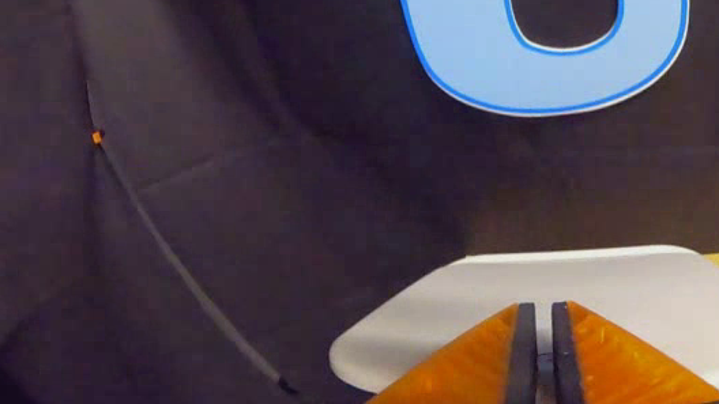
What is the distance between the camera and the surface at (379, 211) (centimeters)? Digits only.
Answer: 65.3
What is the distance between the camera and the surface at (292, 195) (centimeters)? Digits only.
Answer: 67.0
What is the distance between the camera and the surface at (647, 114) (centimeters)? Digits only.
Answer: 37.1
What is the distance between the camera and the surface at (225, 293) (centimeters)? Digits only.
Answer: 71.9
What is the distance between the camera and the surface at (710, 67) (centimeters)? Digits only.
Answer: 29.9
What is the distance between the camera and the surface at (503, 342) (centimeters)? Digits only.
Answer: 12.2
